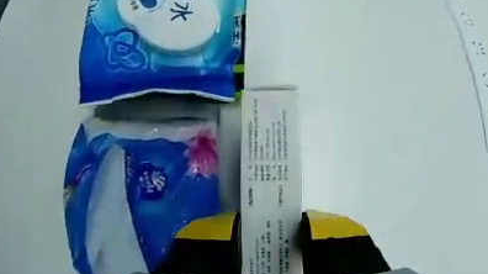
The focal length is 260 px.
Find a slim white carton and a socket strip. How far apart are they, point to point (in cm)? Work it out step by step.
Slim white carton: pixel (270, 178), depth ≈ 11.7 cm
Socket strip: pixel (470, 42), depth ≈ 23.9 cm
Difference in the image plane ≈ 26.0 cm
Depth difference = 23.9 - 11.7 = 12.2 cm
Straight-line distance = √(difference in the image plane² + depth difference²) = √(26.0² + 12.2²) = 28.7 cm
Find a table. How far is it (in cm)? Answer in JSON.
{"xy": [393, 79], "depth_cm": 20.7}
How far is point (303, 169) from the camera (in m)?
0.176
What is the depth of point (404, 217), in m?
0.172
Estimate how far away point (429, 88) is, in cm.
21.0
